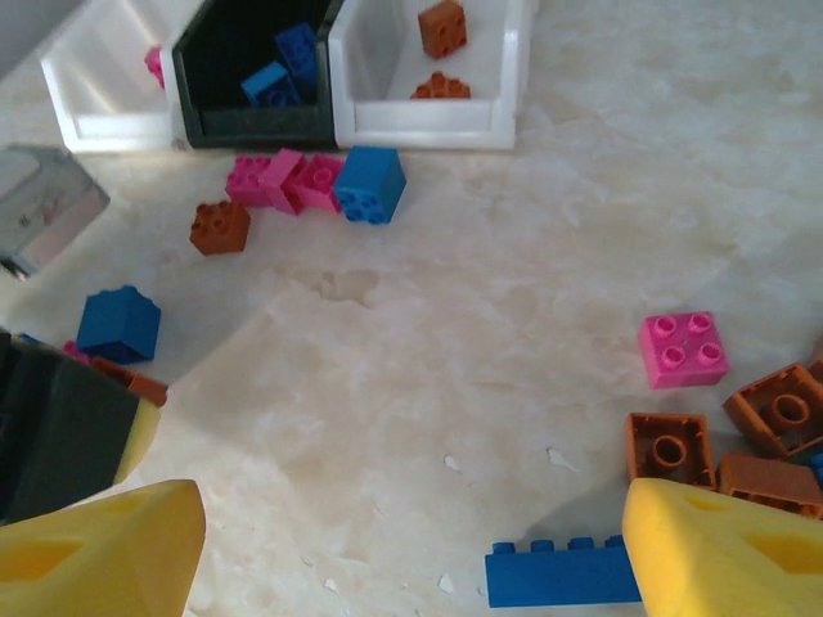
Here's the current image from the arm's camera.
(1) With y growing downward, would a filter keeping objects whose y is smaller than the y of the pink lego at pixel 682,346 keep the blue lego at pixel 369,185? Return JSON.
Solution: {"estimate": "yes"}
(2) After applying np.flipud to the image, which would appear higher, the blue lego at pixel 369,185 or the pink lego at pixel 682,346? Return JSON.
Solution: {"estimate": "the pink lego"}
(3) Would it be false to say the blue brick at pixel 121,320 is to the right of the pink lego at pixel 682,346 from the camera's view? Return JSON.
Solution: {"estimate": "yes"}
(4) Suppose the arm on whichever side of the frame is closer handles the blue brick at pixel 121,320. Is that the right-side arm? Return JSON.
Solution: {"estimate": "no"}
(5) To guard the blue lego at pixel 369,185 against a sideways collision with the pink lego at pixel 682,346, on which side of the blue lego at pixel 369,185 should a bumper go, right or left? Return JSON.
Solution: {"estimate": "right"}
